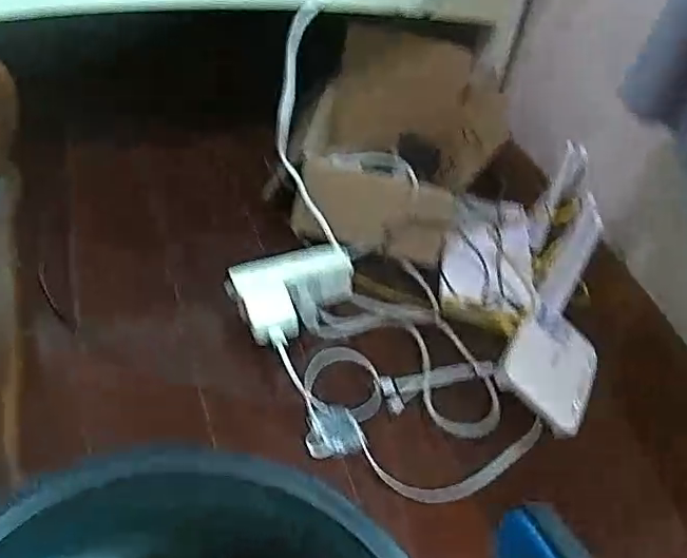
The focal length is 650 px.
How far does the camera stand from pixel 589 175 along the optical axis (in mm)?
875

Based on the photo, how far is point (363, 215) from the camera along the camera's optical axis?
80.2 centimetres

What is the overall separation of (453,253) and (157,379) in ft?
1.33

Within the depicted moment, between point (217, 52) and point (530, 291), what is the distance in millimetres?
585

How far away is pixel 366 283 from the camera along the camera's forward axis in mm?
794

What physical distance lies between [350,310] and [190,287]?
0.19 m

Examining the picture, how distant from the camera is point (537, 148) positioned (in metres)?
0.97

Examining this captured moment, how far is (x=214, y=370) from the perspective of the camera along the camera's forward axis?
0.66m

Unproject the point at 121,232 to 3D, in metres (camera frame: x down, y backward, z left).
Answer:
(-0.061, -0.786, 0.278)

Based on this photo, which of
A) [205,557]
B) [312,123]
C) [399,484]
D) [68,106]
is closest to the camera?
[205,557]

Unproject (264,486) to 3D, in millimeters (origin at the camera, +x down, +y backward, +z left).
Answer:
(104, -311, 38)

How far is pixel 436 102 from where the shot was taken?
0.97 meters

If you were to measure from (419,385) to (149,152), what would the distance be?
0.53m

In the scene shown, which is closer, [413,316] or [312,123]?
[413,316]

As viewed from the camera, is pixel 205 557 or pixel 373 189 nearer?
pixel 205 557

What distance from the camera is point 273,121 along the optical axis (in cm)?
103.2

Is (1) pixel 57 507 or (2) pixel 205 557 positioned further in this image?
(2) pixel 205 557

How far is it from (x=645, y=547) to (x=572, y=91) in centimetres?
61.3

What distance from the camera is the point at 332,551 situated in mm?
312

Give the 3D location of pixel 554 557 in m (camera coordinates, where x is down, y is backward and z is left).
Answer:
(0.042, -0.090, -0.034)

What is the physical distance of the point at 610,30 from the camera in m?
0.78

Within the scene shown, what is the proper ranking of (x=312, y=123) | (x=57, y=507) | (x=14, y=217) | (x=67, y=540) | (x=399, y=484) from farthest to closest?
1. (x=312, y=123)
2. (x=14, y=217)
3. (x=399, y=484)
4. (x=67, y=540)
5. (x=57, y=507)

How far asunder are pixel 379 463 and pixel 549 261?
383 mm
